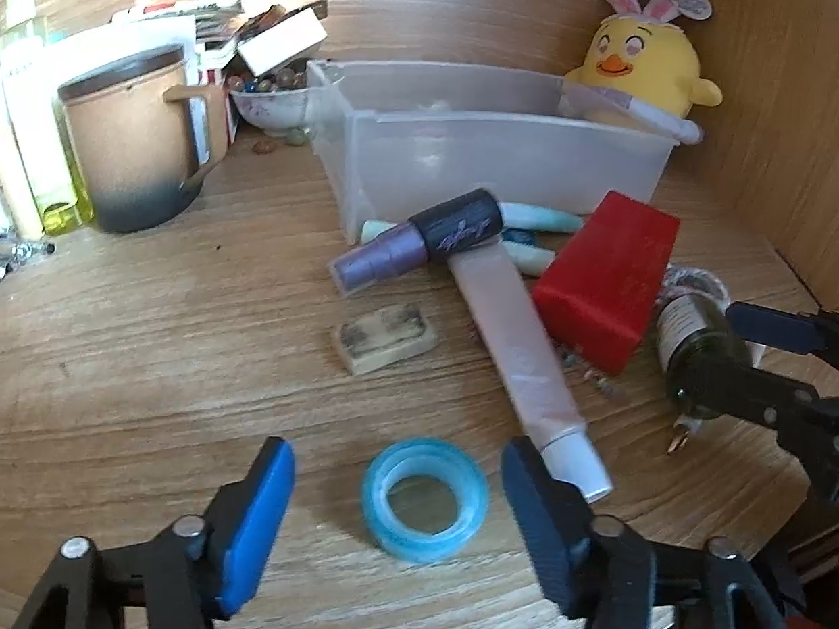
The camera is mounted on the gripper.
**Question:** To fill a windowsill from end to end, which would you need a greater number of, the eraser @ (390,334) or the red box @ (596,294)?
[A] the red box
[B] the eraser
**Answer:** B

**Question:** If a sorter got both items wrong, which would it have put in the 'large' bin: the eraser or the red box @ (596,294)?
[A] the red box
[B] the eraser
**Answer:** B

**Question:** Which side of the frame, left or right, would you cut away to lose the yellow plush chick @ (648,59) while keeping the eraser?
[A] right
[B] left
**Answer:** A

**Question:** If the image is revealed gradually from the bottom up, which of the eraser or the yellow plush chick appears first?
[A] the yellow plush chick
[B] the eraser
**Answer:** B

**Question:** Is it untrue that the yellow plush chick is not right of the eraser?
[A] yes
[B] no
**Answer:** A

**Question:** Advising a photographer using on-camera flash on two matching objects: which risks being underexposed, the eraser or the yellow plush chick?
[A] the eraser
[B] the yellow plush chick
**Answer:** B

